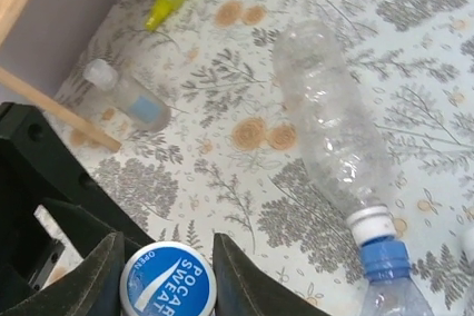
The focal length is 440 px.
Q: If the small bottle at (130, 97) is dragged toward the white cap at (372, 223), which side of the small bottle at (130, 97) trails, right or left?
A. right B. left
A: B.
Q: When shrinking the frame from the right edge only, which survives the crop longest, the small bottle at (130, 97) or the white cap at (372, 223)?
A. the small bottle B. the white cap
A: A.
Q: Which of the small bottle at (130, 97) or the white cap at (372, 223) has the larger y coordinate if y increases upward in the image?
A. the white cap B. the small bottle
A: B.
